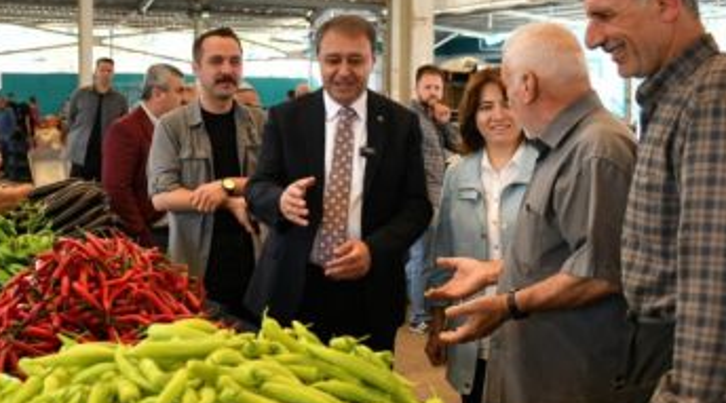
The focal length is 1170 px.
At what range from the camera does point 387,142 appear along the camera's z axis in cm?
383

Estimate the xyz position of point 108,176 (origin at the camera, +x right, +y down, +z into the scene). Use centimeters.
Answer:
(-118, -12, 546)

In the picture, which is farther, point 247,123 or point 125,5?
point 125,5

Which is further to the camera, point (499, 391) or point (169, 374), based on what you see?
point (499, 391)

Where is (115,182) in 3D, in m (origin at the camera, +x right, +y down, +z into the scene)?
(-1.15, -0.09, 5.42)

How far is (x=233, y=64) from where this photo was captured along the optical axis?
15.1 feet

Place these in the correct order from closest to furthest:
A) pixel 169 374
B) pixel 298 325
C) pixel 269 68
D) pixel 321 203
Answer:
1. pixel 169 374
2. pixel 298 325
3. pixel 321 203
4. pixel 269 68

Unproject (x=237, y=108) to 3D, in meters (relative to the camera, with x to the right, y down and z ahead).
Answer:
(-0.52, -0.38, 4.83)

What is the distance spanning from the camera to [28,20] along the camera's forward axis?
2993 centimetres

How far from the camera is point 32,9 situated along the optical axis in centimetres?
2728

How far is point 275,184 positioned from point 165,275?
49 cm

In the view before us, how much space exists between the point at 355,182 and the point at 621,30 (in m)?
1.58

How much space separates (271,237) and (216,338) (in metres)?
1.80

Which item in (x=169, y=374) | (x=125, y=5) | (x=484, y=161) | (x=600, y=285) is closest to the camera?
(x=169, y=374)

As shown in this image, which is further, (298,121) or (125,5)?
(125,5)

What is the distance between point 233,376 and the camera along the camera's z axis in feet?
5.98

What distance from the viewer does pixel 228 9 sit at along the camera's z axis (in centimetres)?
2726

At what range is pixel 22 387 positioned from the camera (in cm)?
203

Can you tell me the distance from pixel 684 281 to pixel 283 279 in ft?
5.91

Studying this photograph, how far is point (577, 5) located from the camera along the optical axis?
2297cm

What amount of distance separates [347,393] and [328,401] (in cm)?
13

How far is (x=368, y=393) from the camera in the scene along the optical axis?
202 cm

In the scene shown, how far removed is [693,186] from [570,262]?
631 mm
